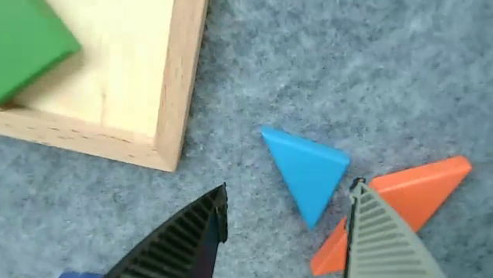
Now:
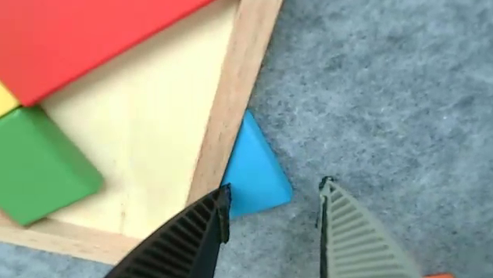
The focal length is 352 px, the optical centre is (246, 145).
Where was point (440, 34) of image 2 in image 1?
out of view
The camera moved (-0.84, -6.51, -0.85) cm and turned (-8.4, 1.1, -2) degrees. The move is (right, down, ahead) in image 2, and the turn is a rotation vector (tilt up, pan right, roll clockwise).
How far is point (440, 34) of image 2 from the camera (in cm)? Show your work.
Match in image 1: out of view, so can't triangulate
Depth by eye ≈ 9.8 cm
